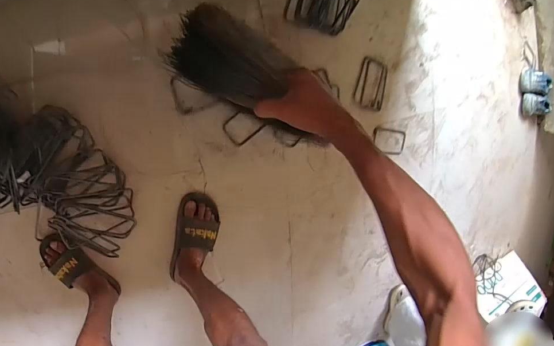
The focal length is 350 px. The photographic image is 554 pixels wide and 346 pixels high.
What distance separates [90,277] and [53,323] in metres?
0.287

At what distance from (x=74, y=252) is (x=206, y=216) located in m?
0.353

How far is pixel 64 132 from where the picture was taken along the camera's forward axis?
69.9 centimetres

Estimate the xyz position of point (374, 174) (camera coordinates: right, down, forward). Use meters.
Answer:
(0.111, 0.002, 0.386)

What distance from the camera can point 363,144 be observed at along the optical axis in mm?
404

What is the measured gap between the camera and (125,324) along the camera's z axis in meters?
0.950

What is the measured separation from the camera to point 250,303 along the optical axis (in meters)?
1.100

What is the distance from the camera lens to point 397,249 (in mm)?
365

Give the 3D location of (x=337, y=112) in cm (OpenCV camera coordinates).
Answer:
(7.6, -7.2, 42.5)

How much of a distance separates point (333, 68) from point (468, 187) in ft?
2.863

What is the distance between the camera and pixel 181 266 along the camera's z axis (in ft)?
2.778

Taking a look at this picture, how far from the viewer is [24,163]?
0.670m

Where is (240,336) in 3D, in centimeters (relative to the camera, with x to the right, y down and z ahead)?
(-5.1, 29.5, 58.9)

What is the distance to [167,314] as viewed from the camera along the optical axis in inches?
37.61

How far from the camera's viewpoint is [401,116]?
1.109 m
